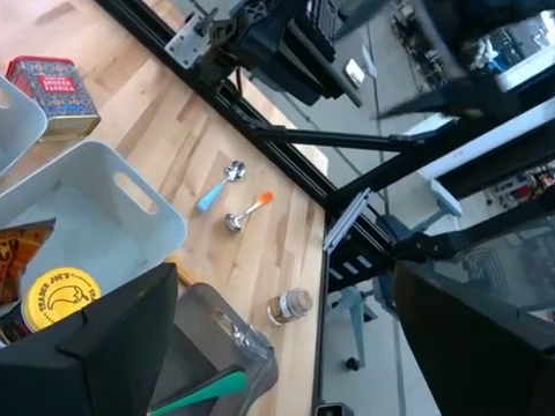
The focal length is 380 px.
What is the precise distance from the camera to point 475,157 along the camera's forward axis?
4493 millimetres

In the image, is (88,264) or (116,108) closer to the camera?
(88,264)

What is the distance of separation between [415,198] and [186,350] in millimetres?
3966

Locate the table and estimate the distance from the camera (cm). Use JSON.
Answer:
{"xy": [283, 329], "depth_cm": 54.5}

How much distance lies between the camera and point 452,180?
466.4 centimetres

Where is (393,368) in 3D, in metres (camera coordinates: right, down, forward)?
(0.709, 0.982, 2.329)

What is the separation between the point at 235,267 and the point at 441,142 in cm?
41.5

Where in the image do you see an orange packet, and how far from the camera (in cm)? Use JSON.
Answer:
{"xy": [4, 251], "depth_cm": 25.8}

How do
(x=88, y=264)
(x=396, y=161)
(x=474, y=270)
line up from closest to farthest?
(x=88, y=264)
(x=396, y=161)
(x=474, y=270)

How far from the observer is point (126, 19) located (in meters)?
0.582

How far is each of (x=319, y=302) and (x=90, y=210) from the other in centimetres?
40.1

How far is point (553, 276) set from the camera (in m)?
1.639

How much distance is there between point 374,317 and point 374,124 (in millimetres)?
2206

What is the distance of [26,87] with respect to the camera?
37.2 cm

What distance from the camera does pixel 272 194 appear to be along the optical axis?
0.681 m

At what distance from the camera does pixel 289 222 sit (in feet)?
2.246

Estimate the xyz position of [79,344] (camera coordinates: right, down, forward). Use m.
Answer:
(-0.033, 0.023, 0.059)

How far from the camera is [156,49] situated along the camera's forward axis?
1.995ft

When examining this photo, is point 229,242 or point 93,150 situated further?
point 229,242
